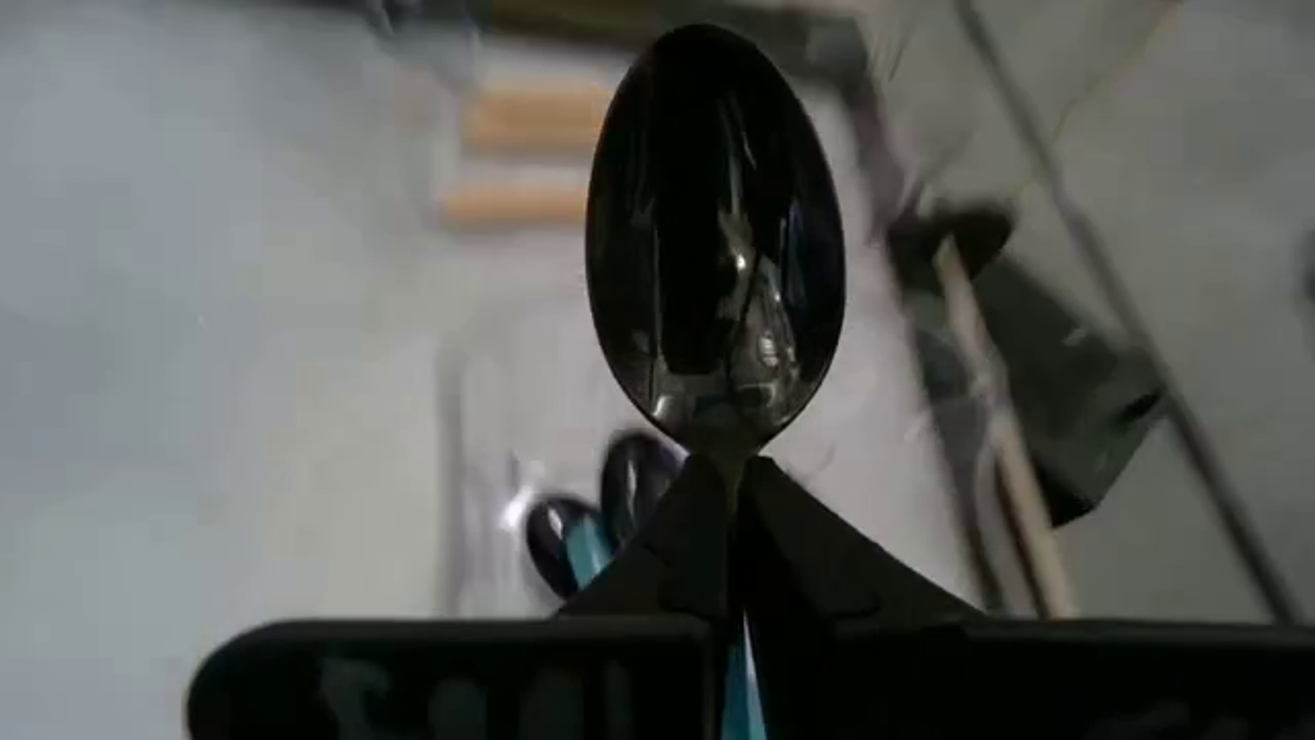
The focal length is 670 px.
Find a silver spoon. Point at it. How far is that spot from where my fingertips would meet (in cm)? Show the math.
Where the fingertips would meet: pixel (725, 488), depth ~ 10.9 cm
Silver spoon: pixel (714, 239), depth ~ 11.4 cm
Ahead = object depth - fingertip depth = 11.4 - 10.9 = 0.5 cm
Right of the fingertips ~ -0.2 cm
Down from the fingertips ~ -4.1 cm
Straight-line distance = sqrt(ahead**2 + right**2 + down**2) = sqrt(0.5**2 + (-0.2)**2 + (-4.1)**2) = 4.1 cm
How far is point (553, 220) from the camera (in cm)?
35.1
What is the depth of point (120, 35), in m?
0.36
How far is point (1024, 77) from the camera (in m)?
2.04
